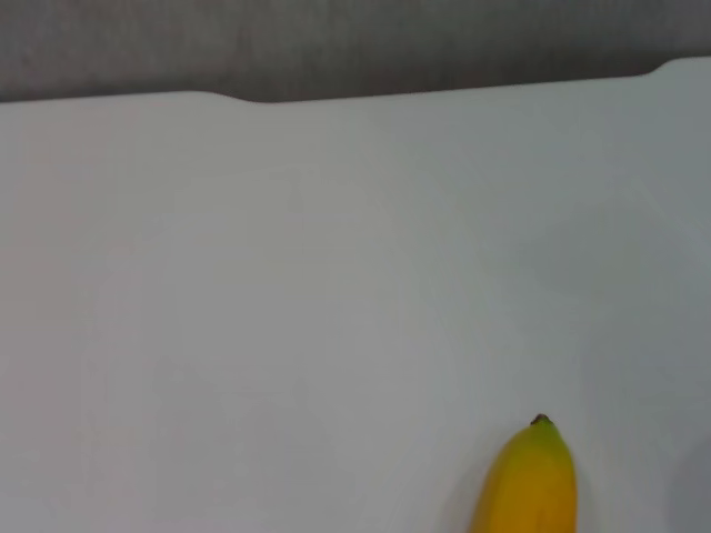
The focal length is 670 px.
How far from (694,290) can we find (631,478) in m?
0.129

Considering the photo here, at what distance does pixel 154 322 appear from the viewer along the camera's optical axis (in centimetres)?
36.0

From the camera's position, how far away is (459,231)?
1.344ft

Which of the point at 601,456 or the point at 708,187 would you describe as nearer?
the point at 601,456

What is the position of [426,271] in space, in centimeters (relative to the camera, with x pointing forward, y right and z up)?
(38.9, 4.5, -0.1)

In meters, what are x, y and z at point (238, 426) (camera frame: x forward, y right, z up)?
(0.325, -0.053, -0.076)

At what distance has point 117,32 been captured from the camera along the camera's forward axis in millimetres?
462

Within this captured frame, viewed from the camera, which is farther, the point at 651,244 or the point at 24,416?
the point at 651,244

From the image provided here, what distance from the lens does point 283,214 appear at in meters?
0.412

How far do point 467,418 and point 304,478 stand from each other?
3.30 inches

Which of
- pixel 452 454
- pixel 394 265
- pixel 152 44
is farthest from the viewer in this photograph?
pixel 152 44

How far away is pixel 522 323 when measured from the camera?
0.369m

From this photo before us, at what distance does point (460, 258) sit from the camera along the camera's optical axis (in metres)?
0.396

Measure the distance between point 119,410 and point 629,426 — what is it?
0.246m

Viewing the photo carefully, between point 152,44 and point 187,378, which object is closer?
point 187,378

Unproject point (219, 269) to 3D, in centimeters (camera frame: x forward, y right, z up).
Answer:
(38.4, -7.3, 0.0)

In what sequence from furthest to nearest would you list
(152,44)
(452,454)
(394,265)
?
(152,44) → (394,265) → (452,454)

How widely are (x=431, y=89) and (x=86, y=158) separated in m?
0.272

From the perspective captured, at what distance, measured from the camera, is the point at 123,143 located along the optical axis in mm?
447

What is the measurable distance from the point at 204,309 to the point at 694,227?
295 mm

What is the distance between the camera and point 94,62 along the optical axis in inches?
18.63

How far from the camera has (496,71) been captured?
0.553 meters

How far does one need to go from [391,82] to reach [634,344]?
0.283 m
